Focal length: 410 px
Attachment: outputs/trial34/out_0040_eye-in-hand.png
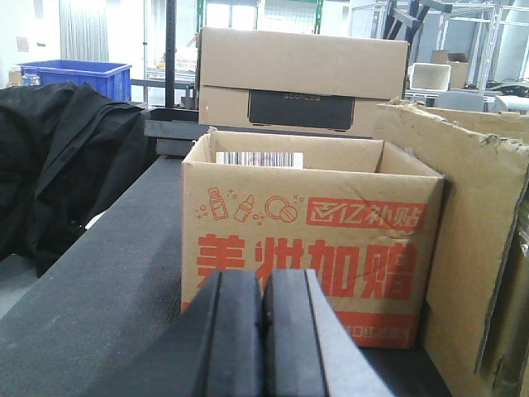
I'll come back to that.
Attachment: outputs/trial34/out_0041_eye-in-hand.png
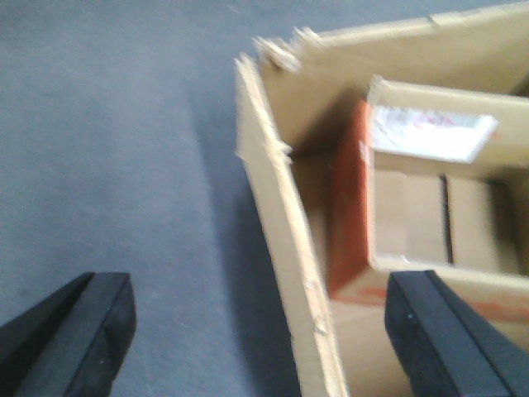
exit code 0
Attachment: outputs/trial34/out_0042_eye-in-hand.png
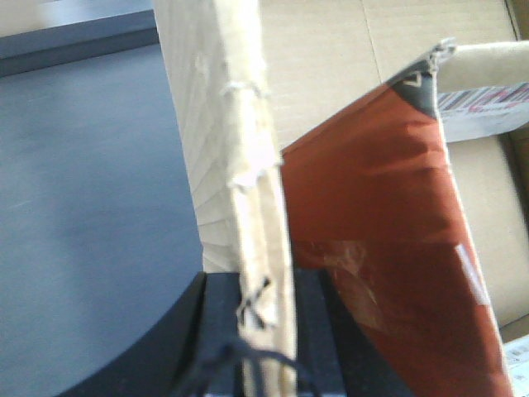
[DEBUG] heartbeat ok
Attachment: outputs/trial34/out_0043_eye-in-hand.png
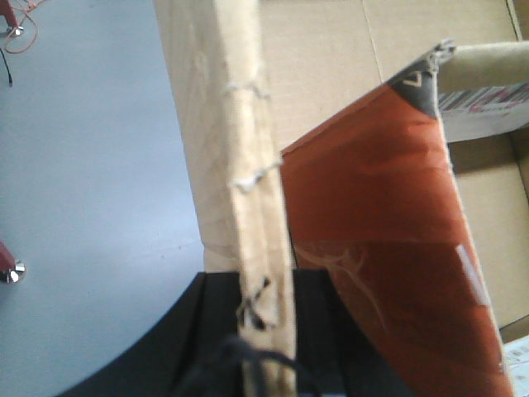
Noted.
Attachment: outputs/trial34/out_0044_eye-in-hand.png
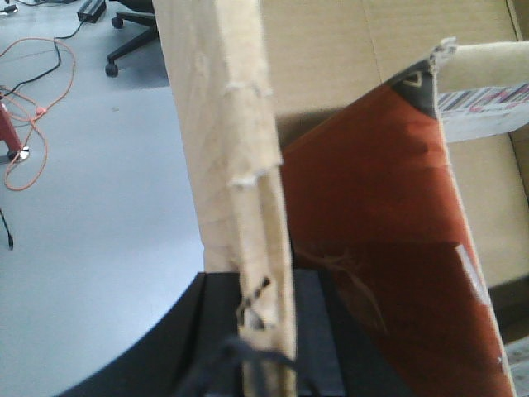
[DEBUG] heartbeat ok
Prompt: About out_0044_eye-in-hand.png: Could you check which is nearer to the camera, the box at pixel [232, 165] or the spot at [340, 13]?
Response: box at pixel [232, 165]

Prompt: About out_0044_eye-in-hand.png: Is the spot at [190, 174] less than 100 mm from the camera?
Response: No.

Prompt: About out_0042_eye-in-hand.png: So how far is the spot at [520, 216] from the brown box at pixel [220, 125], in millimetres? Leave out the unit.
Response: 293

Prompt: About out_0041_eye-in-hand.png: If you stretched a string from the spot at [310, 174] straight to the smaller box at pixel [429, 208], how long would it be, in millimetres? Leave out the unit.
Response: 127

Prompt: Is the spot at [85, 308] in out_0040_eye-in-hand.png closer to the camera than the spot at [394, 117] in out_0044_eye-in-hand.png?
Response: No.

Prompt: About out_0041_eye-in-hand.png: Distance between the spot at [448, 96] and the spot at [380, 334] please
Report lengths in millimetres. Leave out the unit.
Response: 205

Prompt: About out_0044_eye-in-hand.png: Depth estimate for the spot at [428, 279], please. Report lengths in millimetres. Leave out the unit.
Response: 168

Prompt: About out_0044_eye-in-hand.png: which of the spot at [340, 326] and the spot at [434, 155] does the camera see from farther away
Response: spot at [434, 155]

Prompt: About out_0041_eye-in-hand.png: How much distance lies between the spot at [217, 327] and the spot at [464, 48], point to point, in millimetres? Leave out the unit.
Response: 315

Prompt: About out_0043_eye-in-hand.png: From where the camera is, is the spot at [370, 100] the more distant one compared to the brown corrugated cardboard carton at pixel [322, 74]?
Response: No.

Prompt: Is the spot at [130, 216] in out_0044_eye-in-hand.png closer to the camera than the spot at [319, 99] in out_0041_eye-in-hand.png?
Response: No.

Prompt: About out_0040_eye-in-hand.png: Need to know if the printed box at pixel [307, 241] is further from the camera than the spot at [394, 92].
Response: No.

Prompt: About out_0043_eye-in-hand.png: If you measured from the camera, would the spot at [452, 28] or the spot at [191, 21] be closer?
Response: spot at [191, 21]

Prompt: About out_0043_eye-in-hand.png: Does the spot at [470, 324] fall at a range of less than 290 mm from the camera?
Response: Yes.

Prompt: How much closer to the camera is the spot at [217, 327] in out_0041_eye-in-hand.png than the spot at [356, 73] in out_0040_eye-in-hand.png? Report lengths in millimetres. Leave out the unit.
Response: 529

